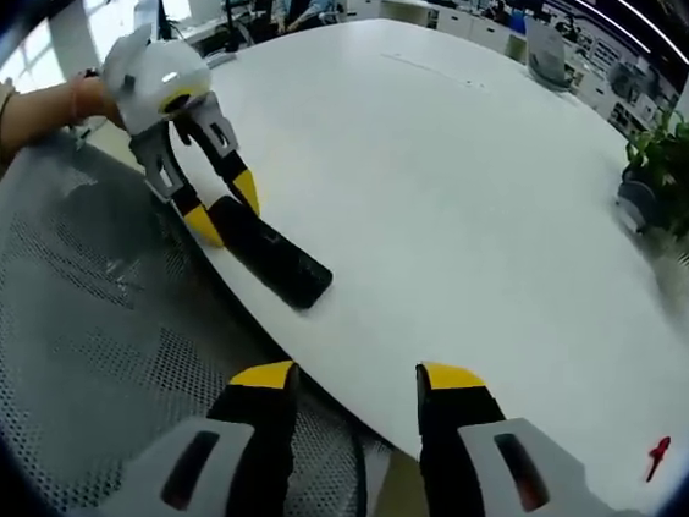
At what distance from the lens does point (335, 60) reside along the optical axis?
18.02 inches

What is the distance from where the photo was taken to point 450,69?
45.0cm

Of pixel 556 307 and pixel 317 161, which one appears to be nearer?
pixel 556 307

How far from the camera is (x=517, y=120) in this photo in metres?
0.344

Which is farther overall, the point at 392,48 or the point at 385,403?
the point at 392,48

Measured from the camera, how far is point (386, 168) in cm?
27.3

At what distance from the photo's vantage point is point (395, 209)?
9.62 inches

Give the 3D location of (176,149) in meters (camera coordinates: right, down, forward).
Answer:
(-0.269, -0.167, 0.317)

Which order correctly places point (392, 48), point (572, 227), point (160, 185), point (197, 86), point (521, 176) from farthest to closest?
point (392, 48) → point (521, 176) → point (572, 227) → point (160, 185) → point (197, 86)

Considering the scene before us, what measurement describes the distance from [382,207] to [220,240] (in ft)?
0.525

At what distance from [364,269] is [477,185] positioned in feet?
0.560

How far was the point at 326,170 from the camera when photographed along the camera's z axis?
10.74 inches

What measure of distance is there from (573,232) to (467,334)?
0.702 feet

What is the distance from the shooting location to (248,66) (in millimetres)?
479

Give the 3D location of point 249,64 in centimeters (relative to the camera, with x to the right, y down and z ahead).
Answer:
(-25.3, -49.4, 48.9)

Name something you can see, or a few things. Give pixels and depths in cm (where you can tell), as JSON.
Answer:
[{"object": "white oval worktop", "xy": [457, 186], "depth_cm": 25.9}, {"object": "black remote", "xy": [274, 260], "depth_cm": 20.8}, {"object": "potted plant", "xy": [674, 201]}]

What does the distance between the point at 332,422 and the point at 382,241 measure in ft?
0.516

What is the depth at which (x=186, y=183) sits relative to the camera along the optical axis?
186 millimetres
